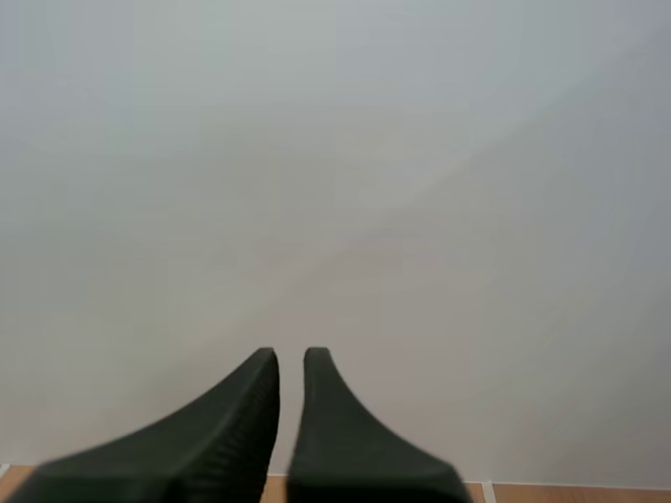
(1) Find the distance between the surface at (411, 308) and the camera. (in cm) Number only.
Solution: 37
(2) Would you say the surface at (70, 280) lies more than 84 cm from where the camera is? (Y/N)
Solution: N
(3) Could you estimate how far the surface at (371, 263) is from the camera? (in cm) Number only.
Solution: 35
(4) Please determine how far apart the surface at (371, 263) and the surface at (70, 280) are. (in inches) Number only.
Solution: 11
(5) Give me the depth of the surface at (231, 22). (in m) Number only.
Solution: 0.26
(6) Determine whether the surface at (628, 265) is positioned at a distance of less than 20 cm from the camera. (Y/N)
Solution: N
